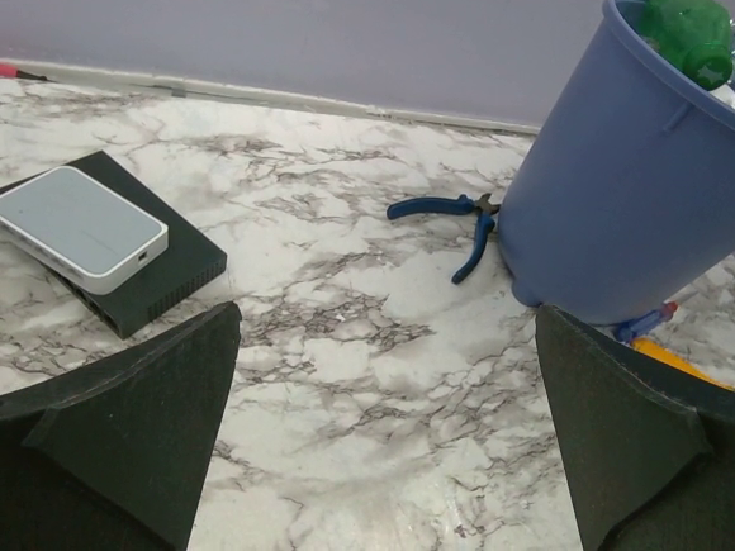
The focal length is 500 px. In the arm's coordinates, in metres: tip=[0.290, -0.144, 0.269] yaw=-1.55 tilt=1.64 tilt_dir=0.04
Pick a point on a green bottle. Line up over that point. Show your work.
Green bottle: pixel (686, 25)
Going straight down, the gripper lands at: (267, 537)
Gap right in the image: about 0.223 m
Gap up in the image: about 0.308 m
Image right, in the arm's axes = (cos(yaw), sin(yaw)) = (cos(-1.55), sin(-1.55)) = (0.021, -1.000)
Image up, in the arm's axes = (-sin(yaw), cos(yaw)) = (1.000, 0.021)
Move = gap right * image right + gap up * image up = 0.223 * (0.021, -1.000) + 0.308 * (1.000, 0.021) = (0.313, -0.217) m
New position = tip + move = (0.290, -0.144) + (0.313, -0.217) = (0.603, -0.361) m
Length of the move = sqrt(0.313^2 + (-0.217)^2) = 0.381 m
Lined up already (within 0.02 m)? 0.381 >= 0.02, so no
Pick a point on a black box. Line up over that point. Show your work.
Black box: pixel (193, 260)
Going straight down, the gripper lands at: (267, 537)
Gap right in the image: about -0.100 m
Gap up in the image: about 0.188 m
Image right, in the arm's axes = (cos(yaw), sin(yaw)) = (cos(-1.55), sin(-1.55)) = (0.021, -1.000)
Image up, in the arm's axes = (-sin(yaw), cos(yaw)) = (1.000, 0.021)
Move = gap right * image right + gap up * image up = -0.100 * (0.021, -1.000) + 0.188 * (1.000, 0.021) = (0.186, 0.104) m
New position = tip + move = (0.290, -0.144) + (0.186, 0.104) = (0.476, -0.040) m
Length of the move = sqrt(0.186^2 + 0.104^2) = 0.213 m
Lined up already (within 0.02 m)? 0.213 >= 0.02, so no
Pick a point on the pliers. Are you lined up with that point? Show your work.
Pliers: pixel (463, 205)
Going straight down, the gripper lands at: (267, 537)
Gap right in the image: about 0.154 m
Gap up in the image: about 0.356 m
Image right, in the arm's axes = (cos(yaw), sin(yaw)) = (cos(-1.55), sin(-1.55)) = (0.021, -1.000)
Image up, in the arm's axes = (-sin(yaw), cos(yaw)) = (1.000, 0.021)
Move = gap right * image right + gap up * image up = 0.154 * (0.021, -1.000) + 0.356 * (1.000, 0.021) = (0.359, -0.147) m
New position = tip + move = (0.290, -0.144) + (0.359, -0.147) = (0.649, -0.291) m
Length of the move = sqrt(0.359^2 + (-0.147)^2) = 0.388 m
Lined up (within 0.02 m)? 0.388 >= 0.02, so no
